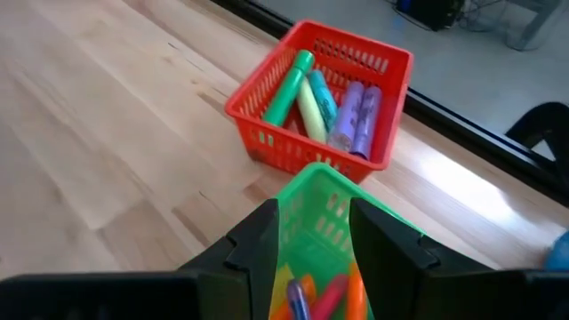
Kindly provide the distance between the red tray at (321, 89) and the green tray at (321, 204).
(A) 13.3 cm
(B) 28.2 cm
(A) 13.3 cm
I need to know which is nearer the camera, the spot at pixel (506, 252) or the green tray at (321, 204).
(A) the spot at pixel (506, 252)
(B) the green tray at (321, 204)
(B) the green tray at (321, 204)
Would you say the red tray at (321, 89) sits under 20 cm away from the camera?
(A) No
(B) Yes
(A) No
